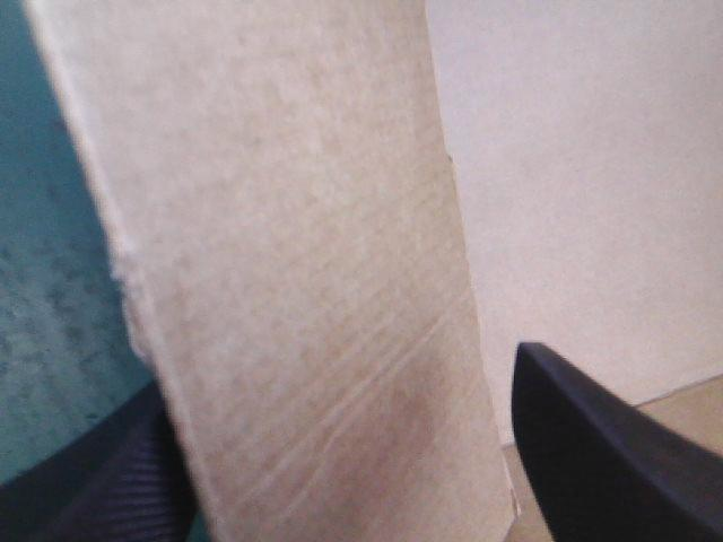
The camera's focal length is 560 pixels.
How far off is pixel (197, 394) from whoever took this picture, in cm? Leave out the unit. 9.1
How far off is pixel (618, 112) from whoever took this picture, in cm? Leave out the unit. 20.6
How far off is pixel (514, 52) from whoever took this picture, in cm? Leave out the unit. 19.5
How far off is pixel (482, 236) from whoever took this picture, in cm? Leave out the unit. 20.7
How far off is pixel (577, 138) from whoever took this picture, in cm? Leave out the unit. 20.5
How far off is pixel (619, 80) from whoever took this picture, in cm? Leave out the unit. 20.3
